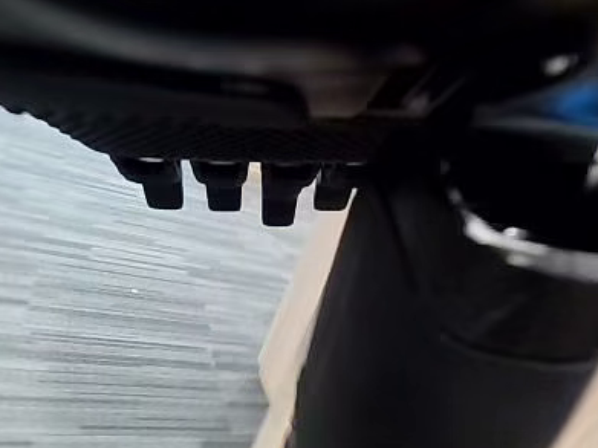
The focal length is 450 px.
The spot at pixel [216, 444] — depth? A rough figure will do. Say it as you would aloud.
nine hundred forty-eight millimetres
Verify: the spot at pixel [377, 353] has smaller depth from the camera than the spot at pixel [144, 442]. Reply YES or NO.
YES
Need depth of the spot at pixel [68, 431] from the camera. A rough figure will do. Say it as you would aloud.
eight hundred forty-five millimetres
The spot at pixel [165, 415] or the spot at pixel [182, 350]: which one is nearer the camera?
the spot at pixel [165, 415]
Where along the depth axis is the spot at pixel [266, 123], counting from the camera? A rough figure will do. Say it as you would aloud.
fifty millimetres
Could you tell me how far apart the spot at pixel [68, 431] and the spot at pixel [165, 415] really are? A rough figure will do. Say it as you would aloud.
two hundred six millimetres
